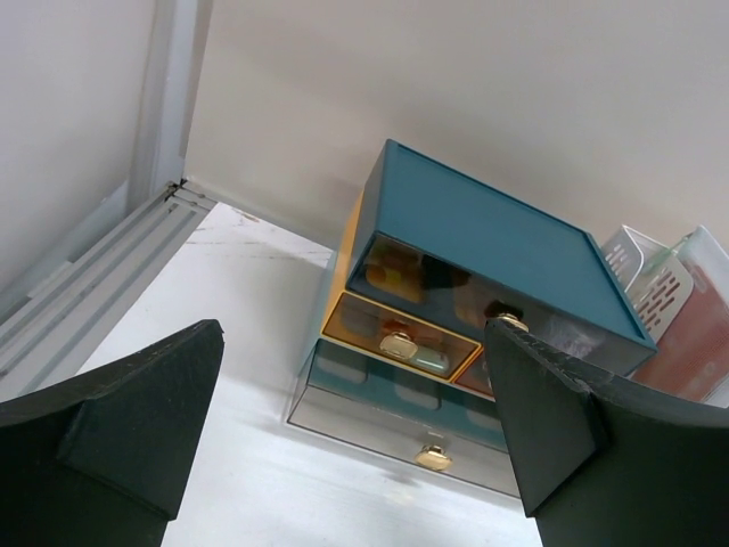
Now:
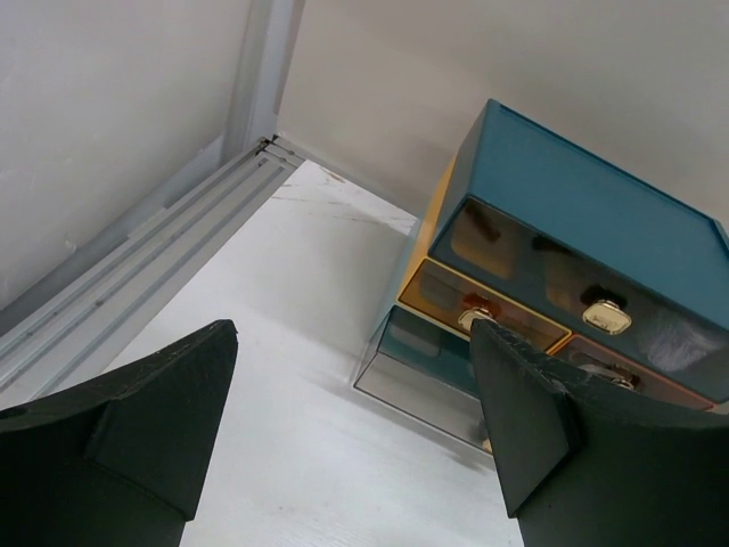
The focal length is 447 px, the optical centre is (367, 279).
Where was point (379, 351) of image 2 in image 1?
[309, 384]
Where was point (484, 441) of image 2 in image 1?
[419, 456]
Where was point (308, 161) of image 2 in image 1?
[220, 203]
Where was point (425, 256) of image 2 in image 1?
[343, 290]
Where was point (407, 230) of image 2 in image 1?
[324, 263]
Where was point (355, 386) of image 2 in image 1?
[289, 422]
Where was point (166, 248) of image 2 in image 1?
[76, 306]
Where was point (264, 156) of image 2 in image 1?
[174, 201]
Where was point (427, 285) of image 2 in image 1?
[348, 316]
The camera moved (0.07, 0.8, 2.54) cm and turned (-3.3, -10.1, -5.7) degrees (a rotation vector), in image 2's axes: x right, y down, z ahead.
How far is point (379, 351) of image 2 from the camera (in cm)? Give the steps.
In image 1: (309, 384)
Lens distortion: small
Corrected for the turn = (309, 384) rotated by (3.3, 10.1, 5.7) degrees = (380, 354)
Shift in y = 354 - 351 = 3 px, too small to triangulate
Depth ≈ 51.6 cm
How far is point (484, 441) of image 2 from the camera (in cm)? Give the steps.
In image 1: (419, 456)
Lens distortion: small
Corrected for the turn = (419, 456) rotated by (3.3, 10.1, 5.7) degrees = (482, 440)
Shift in x = 482 - 484 = -2 px, too small to triangulate
Depth ≈ 49.2 cm
